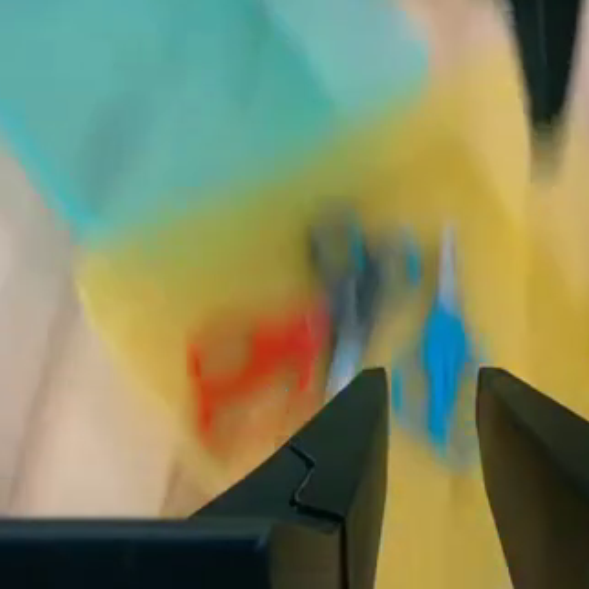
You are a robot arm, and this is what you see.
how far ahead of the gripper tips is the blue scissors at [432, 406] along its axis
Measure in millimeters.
Counting only the direction the gripper points, the blue scissors at [432, 406] is ahead of the jaw tips by 175 millimeters.
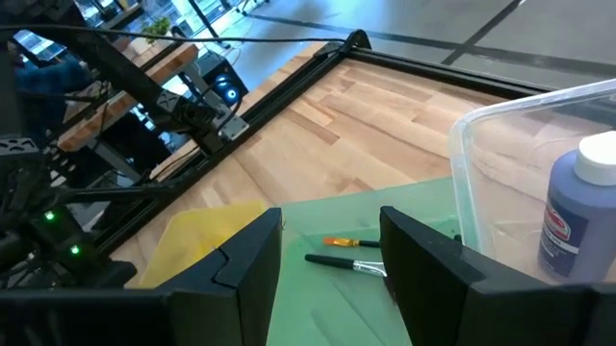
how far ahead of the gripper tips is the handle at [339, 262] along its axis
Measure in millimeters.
Counting only the direction the gripper points, the handle at [339, 262] is ahead of the jaw tips by 232 millimeters.
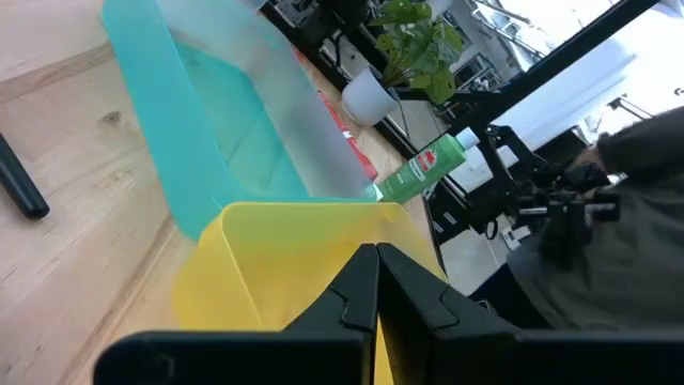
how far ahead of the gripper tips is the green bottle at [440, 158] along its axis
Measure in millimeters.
Counting only the direction the gripper points, the green bottle at [440, 158] is ahead of the jaw tips by 386 millimeters.
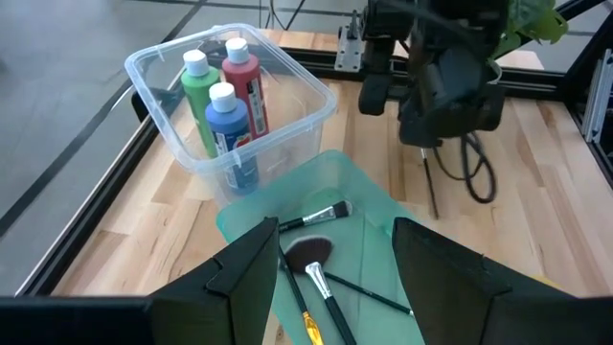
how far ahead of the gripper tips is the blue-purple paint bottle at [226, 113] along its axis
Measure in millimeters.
Counting only the direction the gripper points, the blue-purple paint bottle at [226, 113] is ahead of the jaw tips by 259 millimeters.
